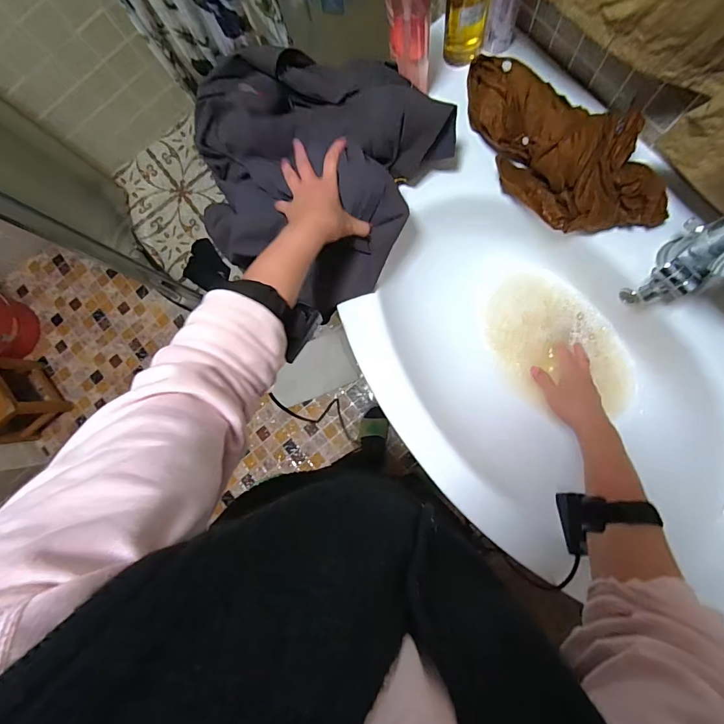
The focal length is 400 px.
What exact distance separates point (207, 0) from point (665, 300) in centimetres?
68.3

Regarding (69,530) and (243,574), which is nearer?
(69,530)

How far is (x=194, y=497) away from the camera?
0.239 meters

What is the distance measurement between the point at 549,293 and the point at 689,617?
49.2cm

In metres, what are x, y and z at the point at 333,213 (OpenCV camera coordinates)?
(-0.034, -0.182, 0.487)

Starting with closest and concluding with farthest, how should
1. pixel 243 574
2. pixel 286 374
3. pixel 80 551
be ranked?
1. pixel 80 551
2. pixel 243 574
3. pixel 286 374

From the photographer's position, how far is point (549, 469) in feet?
1.861

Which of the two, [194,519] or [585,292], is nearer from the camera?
[194,519]

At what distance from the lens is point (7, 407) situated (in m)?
1.525

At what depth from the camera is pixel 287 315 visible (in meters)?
0.422

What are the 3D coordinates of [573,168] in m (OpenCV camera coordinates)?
(0.264, -0.241, 0.499)

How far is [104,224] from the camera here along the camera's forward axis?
1795mm

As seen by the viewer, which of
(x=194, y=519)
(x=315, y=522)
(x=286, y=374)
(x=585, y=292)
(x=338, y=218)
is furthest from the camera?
(x=286, y=374)

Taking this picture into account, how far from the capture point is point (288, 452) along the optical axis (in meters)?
1.529

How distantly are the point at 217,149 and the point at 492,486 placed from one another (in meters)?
0.613

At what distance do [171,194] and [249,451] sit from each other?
1144 millimetres

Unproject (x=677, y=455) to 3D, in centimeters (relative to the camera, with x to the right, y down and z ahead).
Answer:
(46.1, 13.6, 58.4)

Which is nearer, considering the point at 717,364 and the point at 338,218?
the point at 338,218

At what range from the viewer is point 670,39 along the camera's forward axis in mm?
393

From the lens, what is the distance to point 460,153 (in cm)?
59.6

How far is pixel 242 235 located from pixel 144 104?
1582 mm

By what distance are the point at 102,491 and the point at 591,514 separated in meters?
0.457

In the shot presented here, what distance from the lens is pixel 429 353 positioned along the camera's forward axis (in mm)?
664
